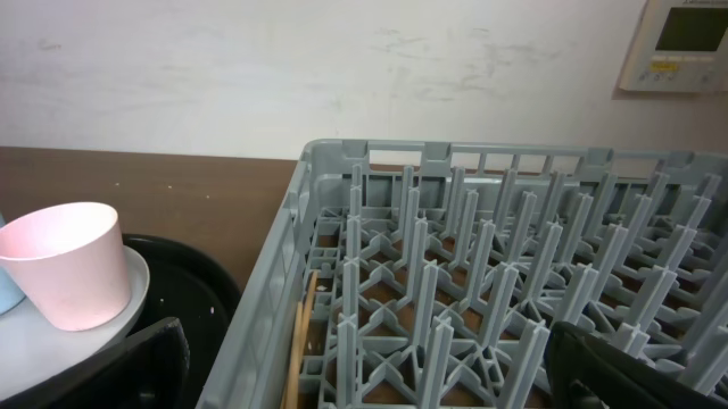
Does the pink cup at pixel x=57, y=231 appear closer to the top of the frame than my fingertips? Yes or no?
Yes.
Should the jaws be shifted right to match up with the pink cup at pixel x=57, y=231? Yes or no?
No.
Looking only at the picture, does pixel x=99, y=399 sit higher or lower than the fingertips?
Lower.
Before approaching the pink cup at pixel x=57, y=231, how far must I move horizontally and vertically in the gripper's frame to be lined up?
Left by 25.0 cm and down by 7.4 cm.
